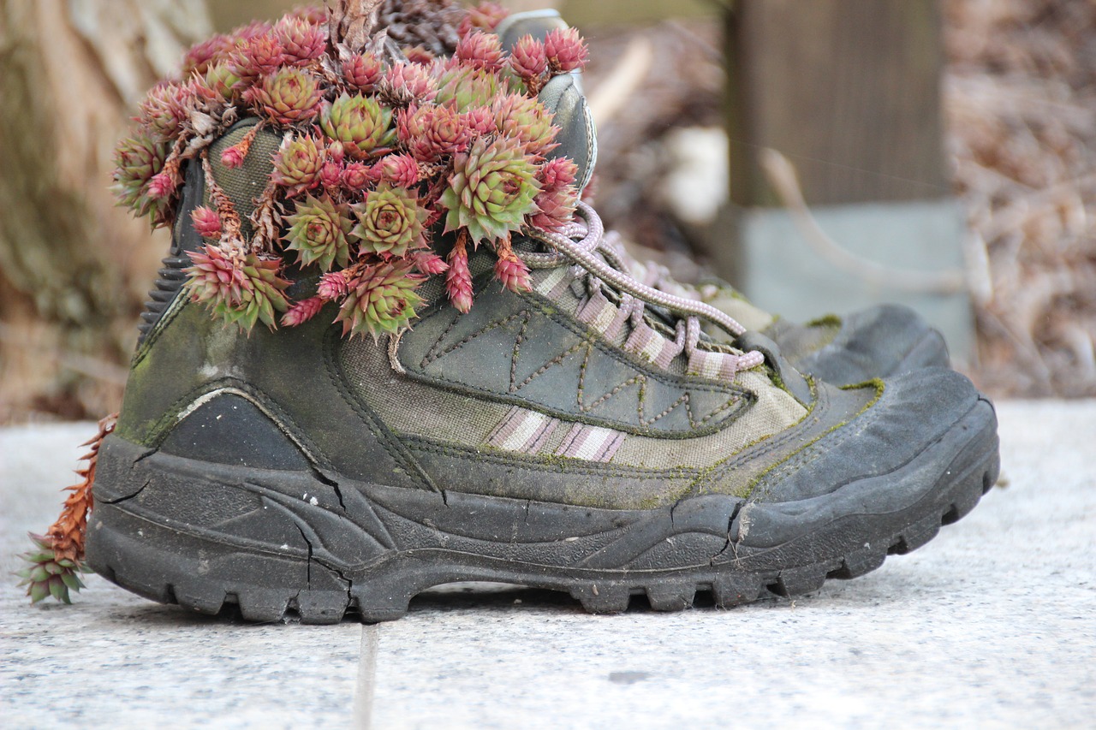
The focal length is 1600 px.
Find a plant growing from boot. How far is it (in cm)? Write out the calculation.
Position in the image: (63, 535)
Edge pixels: (38, 601), (114, 414)
Span in the image = √((114 - 38)² + (601 - 414)²) = 202 px
Physical span ≈ 6.7 cm
Distance from the camera = focal length · physical span / span in the image = 1600 · 6.7 / 202 = 53.1 cm
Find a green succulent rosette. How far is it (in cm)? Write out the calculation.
Position in the image: (491, 190)
Edge pixels: (468, 234), (516, 140)
Span in the image = √((516 - 468)² + (234 - 140)²) = 106 px
Physical span ≈ 3.2 cm
Distance from the camera = focal length · physical span / span in the image = 1600 · 3.2 / 106 = 48.3 cm
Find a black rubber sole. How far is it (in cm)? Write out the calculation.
Position in the image: (496, 539)
Edge pixels: (88, 546), (995, 480)
Span in the image = √((995 - 88)² + (546 - 480)²) = 909 px
Physical span ≈ 29.2 cm
Distance from the camera = focal length · physical span / span in the image = 1600 · 29.2 / 909 = 51.4 cm
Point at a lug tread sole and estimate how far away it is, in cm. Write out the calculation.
Position in the image: (586, 590)
Edge pixels: (98, 571), (973, 506)
Span in the image = √((973 - 98)² + (571 - 506)²) = 877 px
Physical span ≈ 28.2 cm
Distance from the camera = focal length · physical span / span in the image = 1600 · 28.2 / 877 = 51.4 cm
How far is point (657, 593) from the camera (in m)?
0.514
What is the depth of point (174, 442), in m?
0.505
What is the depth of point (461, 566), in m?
0.515
